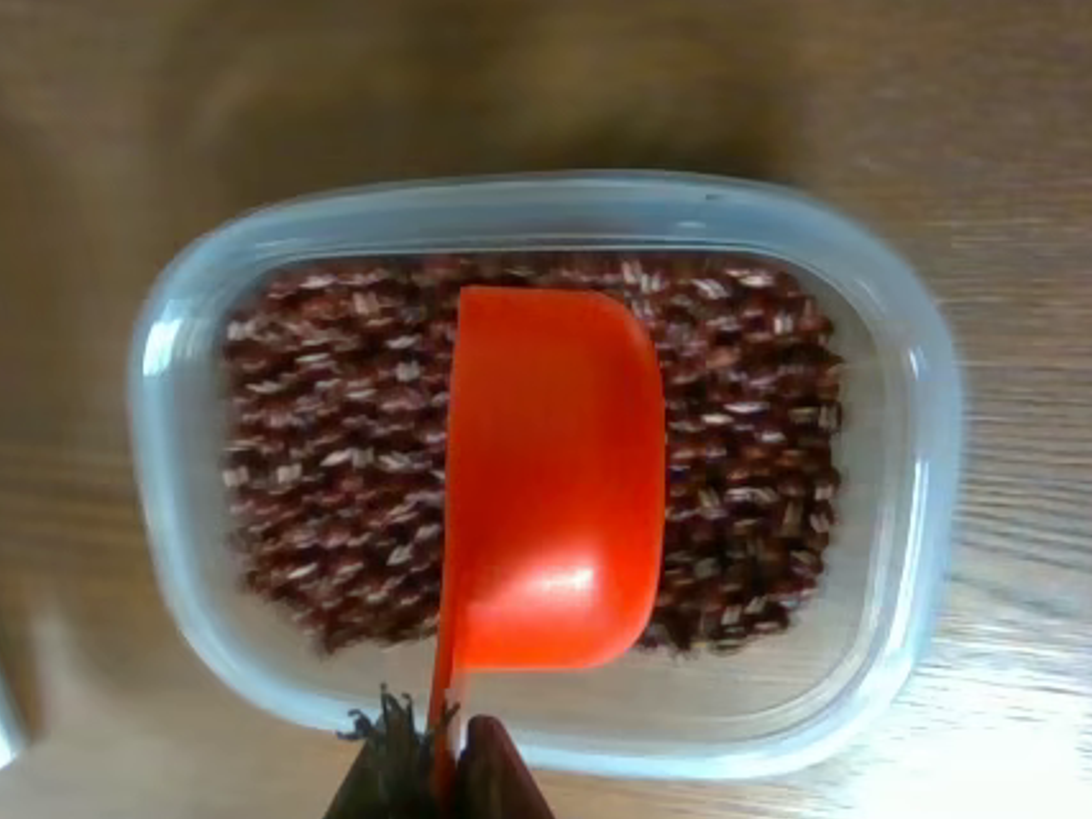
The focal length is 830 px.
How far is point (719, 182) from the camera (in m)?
0.140
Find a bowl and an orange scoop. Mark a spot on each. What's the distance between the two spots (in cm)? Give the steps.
Bowl: at (742, 717), depth: about 17.1 cm
Orange scoop: at (553, 508), depth: about 9.8 cm
Gap across the image: about 6.8 cm
Depth gap = 17.1 - 9.8 = 7.3 cm
Distance = sqrt(gap across the image^2 + depth gap^2) = sqrt(6.8^2 + 7.3^2) = 10.0 cm
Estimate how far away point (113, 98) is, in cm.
24.0
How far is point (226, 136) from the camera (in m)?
0.234
